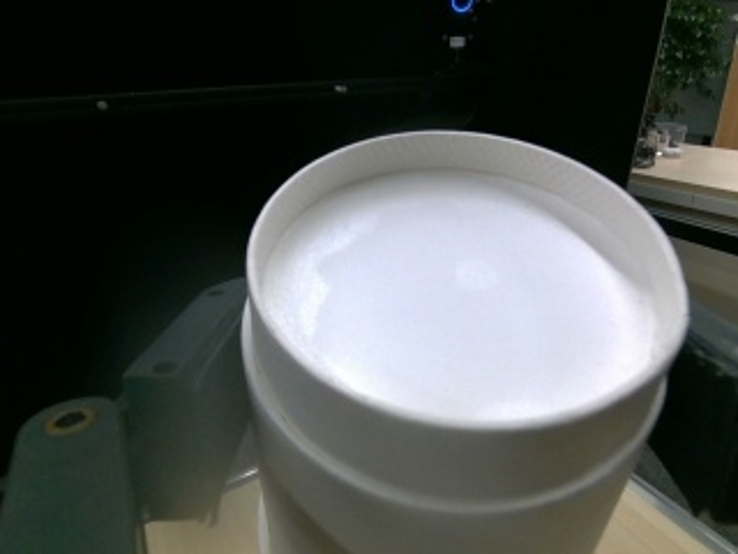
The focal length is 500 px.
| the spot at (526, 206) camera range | 9.4 centimeters |
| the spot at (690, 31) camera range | 339.7 centimeters |
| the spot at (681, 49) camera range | 337.4 centimeters |
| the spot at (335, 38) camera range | 113.9 centimeters |
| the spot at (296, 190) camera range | 8.9 centimeters |
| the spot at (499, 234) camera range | 9.0 centimeters |
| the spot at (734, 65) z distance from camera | 313.4 centimeters |
